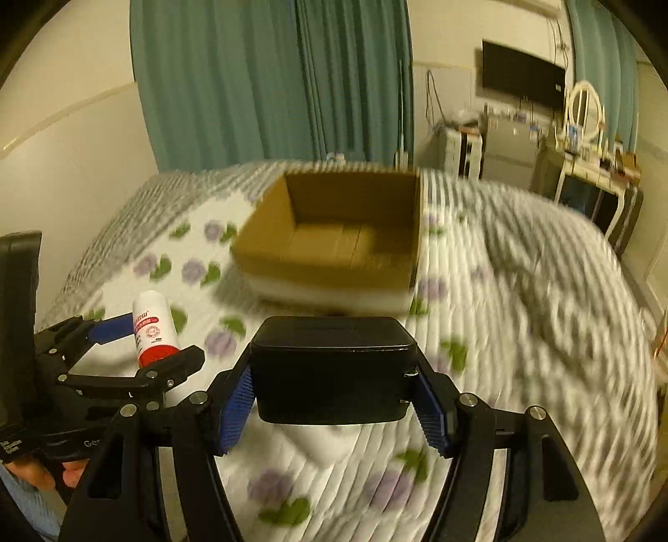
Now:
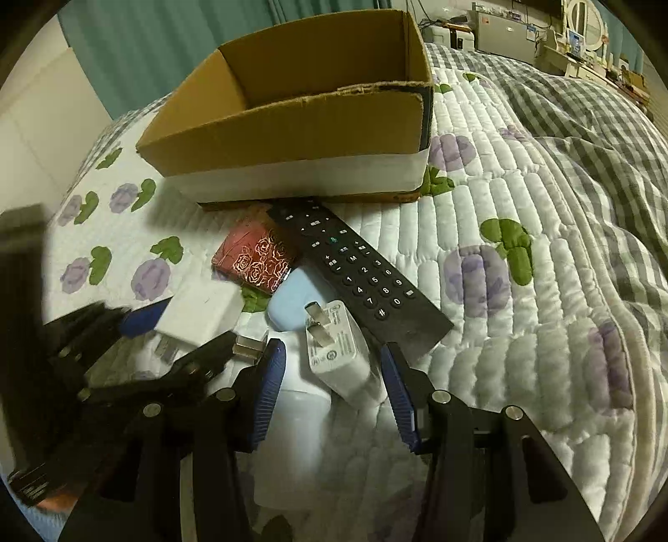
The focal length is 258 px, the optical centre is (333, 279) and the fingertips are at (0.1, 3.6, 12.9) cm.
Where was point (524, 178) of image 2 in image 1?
[475, 309]
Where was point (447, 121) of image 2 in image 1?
[435, 262]
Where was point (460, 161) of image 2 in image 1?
[437, 296]
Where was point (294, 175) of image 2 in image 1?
[335, 298]
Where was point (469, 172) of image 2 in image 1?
[441, 304]
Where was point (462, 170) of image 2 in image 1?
[437, 302]
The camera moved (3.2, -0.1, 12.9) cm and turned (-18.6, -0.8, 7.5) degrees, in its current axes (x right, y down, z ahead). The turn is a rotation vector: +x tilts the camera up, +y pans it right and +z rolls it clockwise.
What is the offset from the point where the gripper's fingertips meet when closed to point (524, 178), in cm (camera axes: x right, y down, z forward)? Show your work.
In image 1: (475, 309)
Lens distortion: too large to triangulate
Estimated depth ≈ 14.0 cm
Right of the camera ≈ 14.0 cm
Down from the camera ≈ -7.5 cm
Offset = (right, down, depth) - fingertips = (14.0, -7.5, 14.0) - (0.1, 3.6, 12.9) = (13.9, -11.1, 1.1) cm
Between the fingers? no
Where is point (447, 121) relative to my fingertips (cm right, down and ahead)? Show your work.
In image 1: (435, 262)
Lens distortion: too large to triangulate
Estimated depth ≈ 19.9 cm
Right of the camera ≈ 11.1 cm
Down from the camera ≈ -15.6 cm
Offset = (right, down, depth) - fingertips = (11.1, -15.6, 19.9) - (0.1, 3.6, 12.9) = (11.0, -19.2, 7.0) cm
Between the fingers? no
